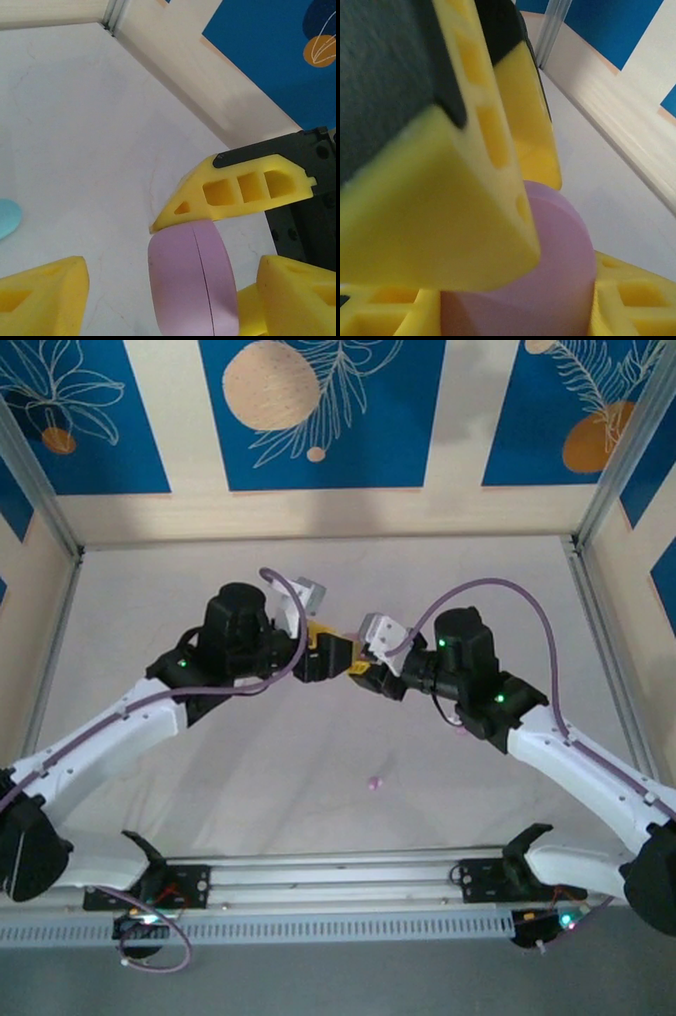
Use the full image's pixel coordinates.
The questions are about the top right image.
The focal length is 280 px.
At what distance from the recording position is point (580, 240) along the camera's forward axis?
67 mm

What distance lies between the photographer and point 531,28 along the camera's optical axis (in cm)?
76.3

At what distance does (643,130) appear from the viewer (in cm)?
58.6

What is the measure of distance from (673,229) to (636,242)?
100 millimetres

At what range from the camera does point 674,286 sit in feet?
0.218

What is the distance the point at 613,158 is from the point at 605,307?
58.5 cm

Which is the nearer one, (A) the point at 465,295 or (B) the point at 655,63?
(A) the point at 465,295

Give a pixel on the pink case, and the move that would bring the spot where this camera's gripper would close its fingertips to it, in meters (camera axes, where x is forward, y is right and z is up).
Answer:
(555, 280), offset (-0.028, 0.009, 0.007)

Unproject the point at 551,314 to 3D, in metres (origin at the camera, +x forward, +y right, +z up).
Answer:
(0.066, 0.011, -0.035)

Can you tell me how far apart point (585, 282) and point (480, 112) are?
0.166 ft

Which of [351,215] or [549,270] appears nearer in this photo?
[351,215]

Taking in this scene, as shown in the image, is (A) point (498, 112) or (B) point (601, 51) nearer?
(A) point (498, 112)

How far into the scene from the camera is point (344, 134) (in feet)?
0.106

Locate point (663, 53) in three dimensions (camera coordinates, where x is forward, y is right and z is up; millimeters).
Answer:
(526, 304, 224)

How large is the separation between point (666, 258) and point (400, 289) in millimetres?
493

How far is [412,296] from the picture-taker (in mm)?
68

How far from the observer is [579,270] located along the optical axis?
0.067m

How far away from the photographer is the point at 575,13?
708 millimetres
